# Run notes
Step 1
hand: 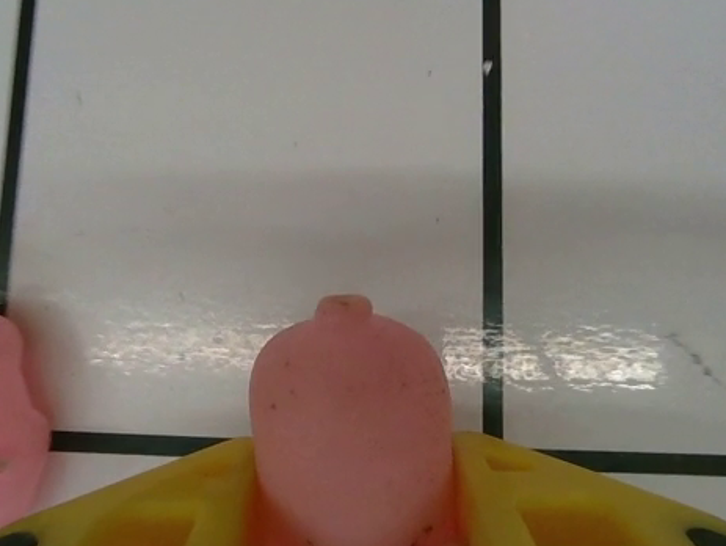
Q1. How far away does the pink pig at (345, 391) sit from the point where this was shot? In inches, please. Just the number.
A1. 3.2

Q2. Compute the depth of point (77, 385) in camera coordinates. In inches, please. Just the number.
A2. 4.8

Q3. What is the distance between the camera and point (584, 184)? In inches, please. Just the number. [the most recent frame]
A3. 4.9

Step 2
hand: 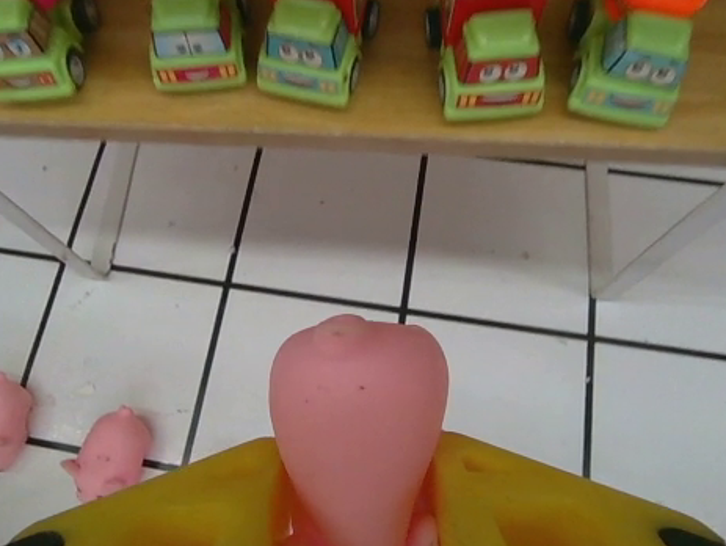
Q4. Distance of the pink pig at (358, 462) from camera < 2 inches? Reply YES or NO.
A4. NO.

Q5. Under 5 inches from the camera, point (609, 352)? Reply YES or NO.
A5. NO.

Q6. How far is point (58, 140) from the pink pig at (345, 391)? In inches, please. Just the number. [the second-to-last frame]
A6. 3.4

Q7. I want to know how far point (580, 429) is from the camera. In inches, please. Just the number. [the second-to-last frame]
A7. 4.8

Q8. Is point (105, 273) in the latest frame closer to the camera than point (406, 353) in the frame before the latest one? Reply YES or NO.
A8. NO.

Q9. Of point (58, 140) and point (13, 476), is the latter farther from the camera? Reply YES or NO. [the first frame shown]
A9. NO.

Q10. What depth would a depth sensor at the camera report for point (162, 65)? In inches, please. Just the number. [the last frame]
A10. 7.3

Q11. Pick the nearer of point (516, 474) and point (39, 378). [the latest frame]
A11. point (516, 474)

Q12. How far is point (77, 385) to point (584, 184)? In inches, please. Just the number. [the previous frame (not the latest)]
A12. 4.3

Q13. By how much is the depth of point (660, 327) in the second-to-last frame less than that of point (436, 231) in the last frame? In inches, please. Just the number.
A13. 9.1

